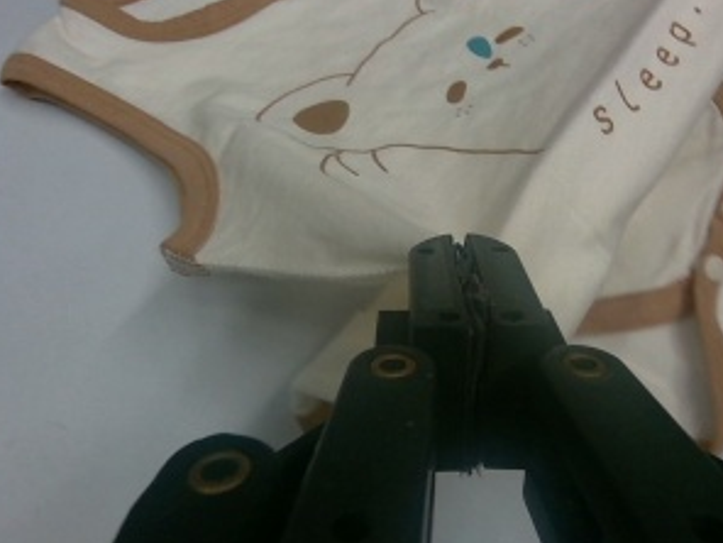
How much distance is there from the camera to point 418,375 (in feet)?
0.232

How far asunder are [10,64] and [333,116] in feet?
0.428

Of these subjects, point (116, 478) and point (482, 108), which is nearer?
point (116, 478)

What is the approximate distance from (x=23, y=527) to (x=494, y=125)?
0.195 meters

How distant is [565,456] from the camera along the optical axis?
0.206 ft

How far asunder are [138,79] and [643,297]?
0.706 feet

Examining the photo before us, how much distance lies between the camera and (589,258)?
13.3 centimetres

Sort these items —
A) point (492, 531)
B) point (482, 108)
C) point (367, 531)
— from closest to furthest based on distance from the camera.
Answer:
point (367, 531)
point (492, 531)
point (482, 108)

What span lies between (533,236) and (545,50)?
129 millimetres

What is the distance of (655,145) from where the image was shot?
153 mm

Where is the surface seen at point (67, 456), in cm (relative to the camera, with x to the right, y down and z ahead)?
(-8.3, 5.2, 15.8)

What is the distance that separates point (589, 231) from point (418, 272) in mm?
65

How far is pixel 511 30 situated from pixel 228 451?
230 millimetres

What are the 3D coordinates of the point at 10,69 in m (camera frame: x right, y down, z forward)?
(-0.138, -0.080, 0.220)

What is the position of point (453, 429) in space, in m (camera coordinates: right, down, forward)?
(0.014, 0.024, 0.081)

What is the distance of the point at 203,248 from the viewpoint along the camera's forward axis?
17.6cm

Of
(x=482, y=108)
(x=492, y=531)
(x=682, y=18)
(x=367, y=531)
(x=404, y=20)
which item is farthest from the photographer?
(x=404, y=20)

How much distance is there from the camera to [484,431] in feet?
0.269

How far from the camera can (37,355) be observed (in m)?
0.172

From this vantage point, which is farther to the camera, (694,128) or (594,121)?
(694,128)

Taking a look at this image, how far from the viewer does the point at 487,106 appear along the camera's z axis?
208 millimetres

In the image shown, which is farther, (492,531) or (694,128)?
(694,128)

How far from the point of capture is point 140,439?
16.0cm
